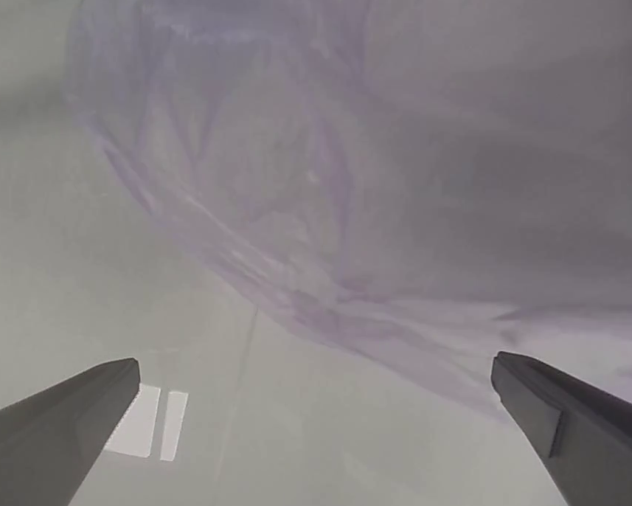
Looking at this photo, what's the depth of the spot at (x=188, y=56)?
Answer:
21.4 centimeters
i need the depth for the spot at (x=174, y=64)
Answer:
21.1 centimeters
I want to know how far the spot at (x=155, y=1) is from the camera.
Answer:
21.1 centimeters
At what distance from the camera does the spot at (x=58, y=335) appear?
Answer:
17.5 centimeters
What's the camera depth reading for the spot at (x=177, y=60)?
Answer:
21.2 centimeters
